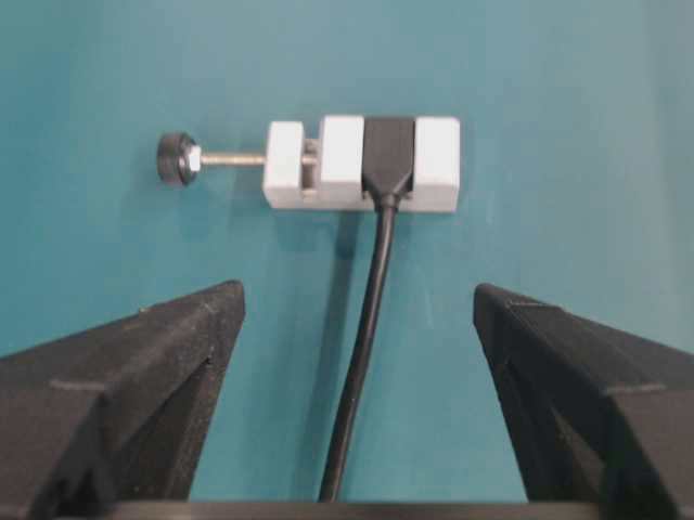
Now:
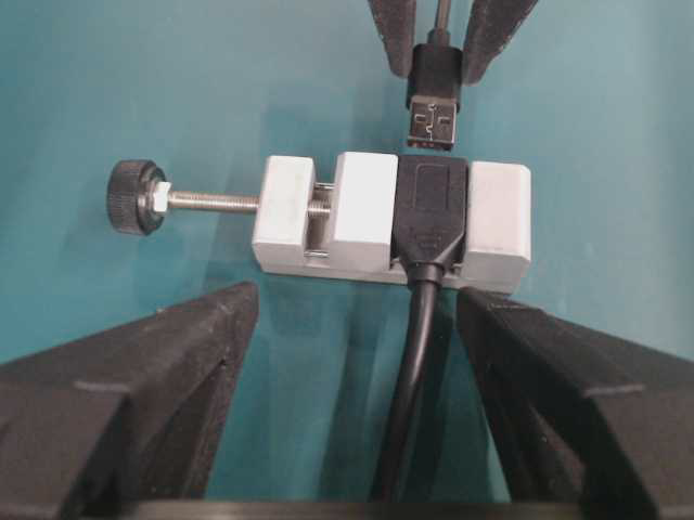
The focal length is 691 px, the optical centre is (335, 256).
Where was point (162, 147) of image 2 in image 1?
[190, 119]
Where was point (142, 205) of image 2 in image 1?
[182, 165]
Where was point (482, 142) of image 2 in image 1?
[431, 99]
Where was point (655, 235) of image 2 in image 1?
[561, 162]
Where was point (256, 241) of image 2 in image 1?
[265, 186]
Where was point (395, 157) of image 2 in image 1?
[362, 117]
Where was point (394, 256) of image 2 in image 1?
[364, 190]
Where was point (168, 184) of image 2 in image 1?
[199, 148]
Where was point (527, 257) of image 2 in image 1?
[458, 185]
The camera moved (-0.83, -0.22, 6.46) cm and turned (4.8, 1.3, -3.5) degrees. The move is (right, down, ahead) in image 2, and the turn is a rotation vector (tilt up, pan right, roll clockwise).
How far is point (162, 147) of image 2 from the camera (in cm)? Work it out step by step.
Match in image 1: (190, 119)
Lens distortion: small
Without the rotation = (190, 119) rotated by (-4.8, -1.3, 3.5) degrees = (182, 169)
Disparity in y = 169 - 147 = 22 px
Pixels from centre = 169 - 256 = -87 px
Depth = (focal length * move down - pixels from centre * move ahead) / disparity = (691 * (-0.22) - (-87) * 6.46) / 22 = (-152.02 - (-562.02)) / 22 = 410 / 22 = 18.6 cm
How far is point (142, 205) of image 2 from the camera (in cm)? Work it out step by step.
Match in image 1: (182, 165)
Lens distortion: small
Without the rotation = (182, 165) rotated by (-4.8, -1.3, 3.5) degrees = (171, 213)
Disparity in x = 171 - 142 = 29 px
Pixels from centre = 171 - 335 = -164 px
Depth = (focal length * move right - pixels from centre * move ahead) / disparity = (691 * (-0.83) - (-164) * 6.46) / 29 = (-573.53 - (-1059.44)) / 29 = 485.91 / 29 = 16.8 cm
